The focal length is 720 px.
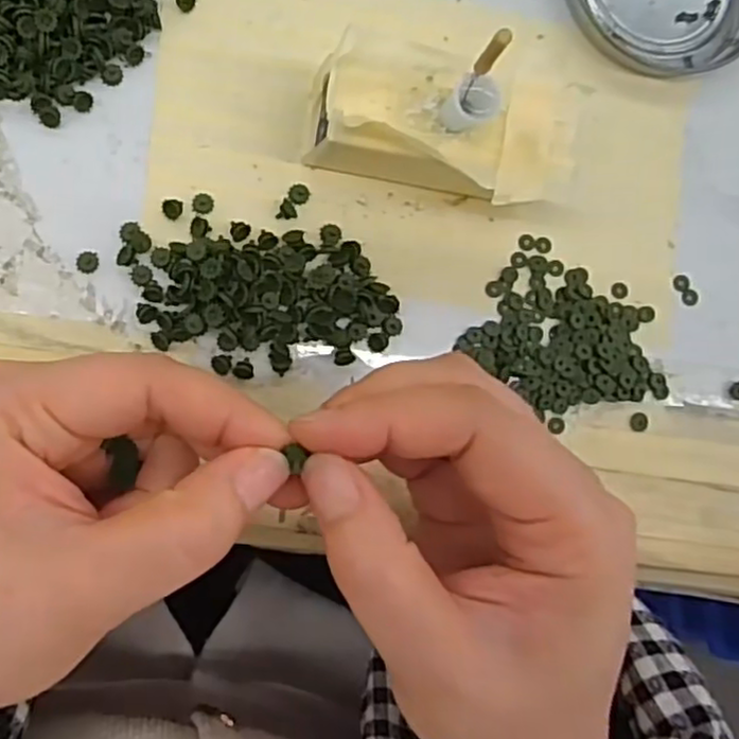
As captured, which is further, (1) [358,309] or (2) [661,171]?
(2) [661,171]

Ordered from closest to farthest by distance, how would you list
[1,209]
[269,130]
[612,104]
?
[1,209]
[269,130]
[612,104]

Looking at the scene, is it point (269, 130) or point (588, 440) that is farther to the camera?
point (588, 440)

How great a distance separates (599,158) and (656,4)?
66 mm

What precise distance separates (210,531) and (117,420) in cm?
3.5

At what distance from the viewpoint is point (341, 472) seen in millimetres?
179

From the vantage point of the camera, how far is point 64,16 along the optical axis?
20.7 cm

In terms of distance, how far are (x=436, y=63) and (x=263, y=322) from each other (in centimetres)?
9.8

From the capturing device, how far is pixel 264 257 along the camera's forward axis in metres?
0.238

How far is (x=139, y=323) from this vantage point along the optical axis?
22.9cm

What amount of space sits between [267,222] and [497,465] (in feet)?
0.372

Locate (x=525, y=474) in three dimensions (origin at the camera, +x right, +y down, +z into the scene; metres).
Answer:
(0.033, 0.023, 0.181)

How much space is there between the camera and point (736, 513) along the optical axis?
0.295 m

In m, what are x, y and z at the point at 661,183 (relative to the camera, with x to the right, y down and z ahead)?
(0.103, -0.071, 0.286)

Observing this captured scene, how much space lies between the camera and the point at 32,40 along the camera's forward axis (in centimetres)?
20.5

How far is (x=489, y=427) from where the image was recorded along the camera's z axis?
0.179 metres

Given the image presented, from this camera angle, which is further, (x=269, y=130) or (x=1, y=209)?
(x=269, y=130)

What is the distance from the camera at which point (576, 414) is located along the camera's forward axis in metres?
0.277

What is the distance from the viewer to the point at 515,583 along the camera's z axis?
7.52 inches

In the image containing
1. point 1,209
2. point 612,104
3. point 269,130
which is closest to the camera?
point 1,209

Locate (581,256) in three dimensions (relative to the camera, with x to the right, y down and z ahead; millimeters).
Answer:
(72, -43, 276)

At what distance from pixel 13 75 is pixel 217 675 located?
0.251 m

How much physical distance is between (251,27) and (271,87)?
0.90 inches
